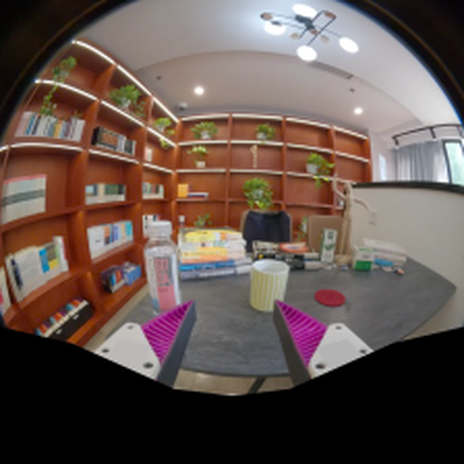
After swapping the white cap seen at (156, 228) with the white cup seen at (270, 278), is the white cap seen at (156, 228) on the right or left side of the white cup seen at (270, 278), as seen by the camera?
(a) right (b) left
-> (a) right
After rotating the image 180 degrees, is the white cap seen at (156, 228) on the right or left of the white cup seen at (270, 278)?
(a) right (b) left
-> (a) right
